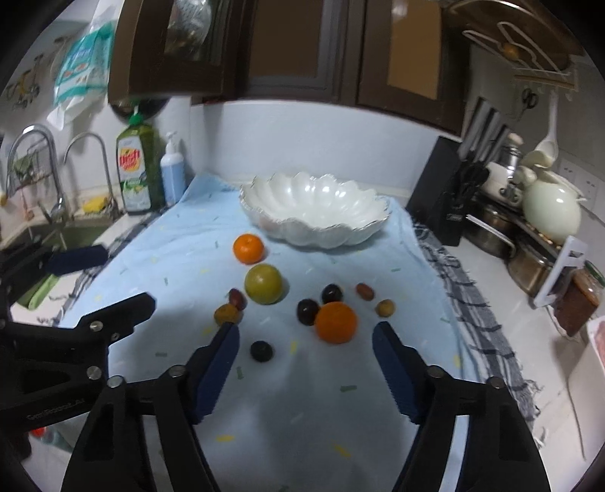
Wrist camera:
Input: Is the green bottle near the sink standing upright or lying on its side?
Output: The green bottle is standing upright.
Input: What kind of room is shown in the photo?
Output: A kitchen
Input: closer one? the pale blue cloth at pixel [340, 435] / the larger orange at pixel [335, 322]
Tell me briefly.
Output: Looks like the pale blue cloth.
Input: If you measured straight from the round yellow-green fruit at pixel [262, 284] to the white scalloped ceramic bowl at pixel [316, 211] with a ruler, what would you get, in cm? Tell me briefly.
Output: Roughly 28.7 cm.
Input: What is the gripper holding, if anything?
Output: Nothing
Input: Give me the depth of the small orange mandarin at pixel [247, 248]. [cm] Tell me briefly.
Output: Somewhere near 32.4 cm.
